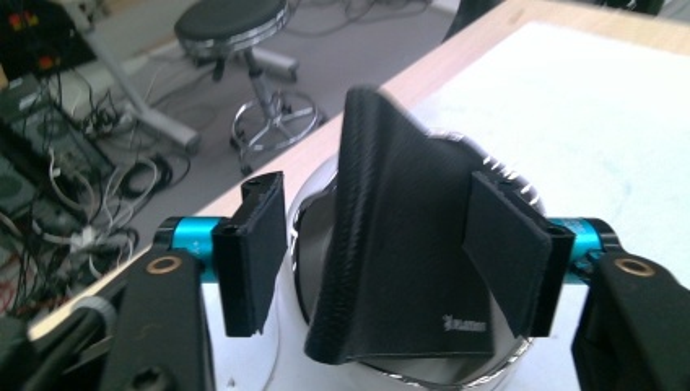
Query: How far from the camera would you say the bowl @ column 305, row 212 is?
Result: 15.5 cm
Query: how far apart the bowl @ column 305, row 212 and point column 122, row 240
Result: 123.6 cm
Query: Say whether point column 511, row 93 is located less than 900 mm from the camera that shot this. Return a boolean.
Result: true
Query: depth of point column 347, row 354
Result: 11.0 cm
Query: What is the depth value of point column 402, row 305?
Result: 13.1 cm
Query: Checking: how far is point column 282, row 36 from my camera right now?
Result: 190.4 cm
